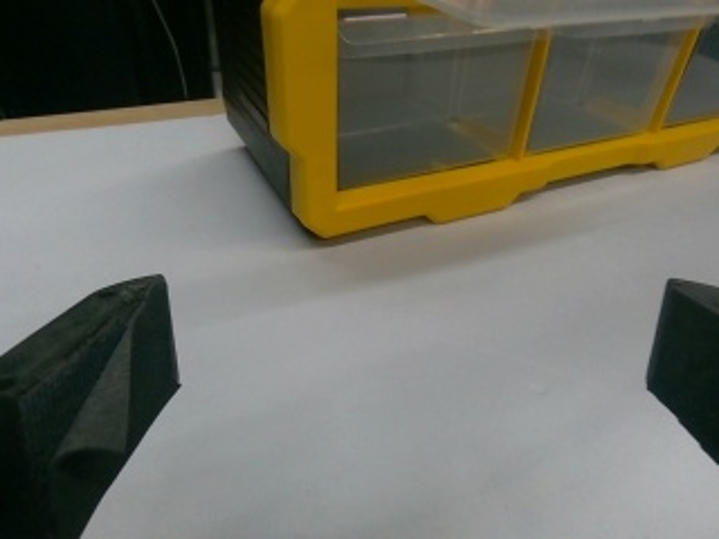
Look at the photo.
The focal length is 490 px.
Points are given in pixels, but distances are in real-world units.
Quick check: how far is the spot at pixel column 544, row 180 from the spot at pixel column 88, row 248? No need to be exact.
Somewhere around 253 millimetres.
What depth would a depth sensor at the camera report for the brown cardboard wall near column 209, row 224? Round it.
I can't find the brown cardboard wall in this picture.
The spot at pixel column 225, row 232 is how far from the camera? No need to be exact.
The depth is 255 millimetres.
Where along the depth axis is the organiser near column 529, row 113, counting from the camera? No need to be exact.
Looks like 267 millimetres.
